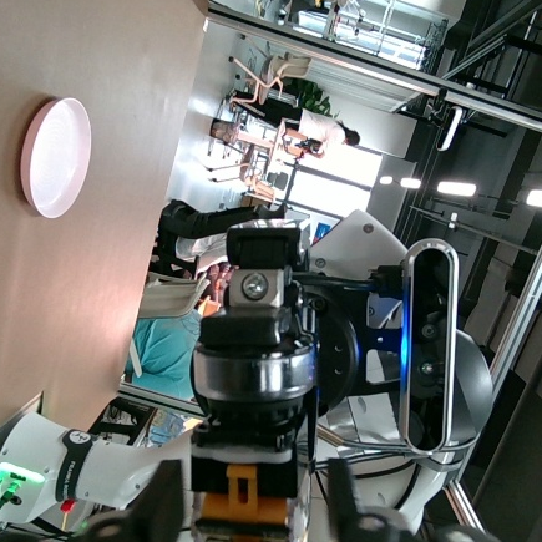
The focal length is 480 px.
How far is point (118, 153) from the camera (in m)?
0.973
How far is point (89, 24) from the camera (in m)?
0.715
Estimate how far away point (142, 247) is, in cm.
132.3
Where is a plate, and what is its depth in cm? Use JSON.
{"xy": [56, 146], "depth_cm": 71.4}
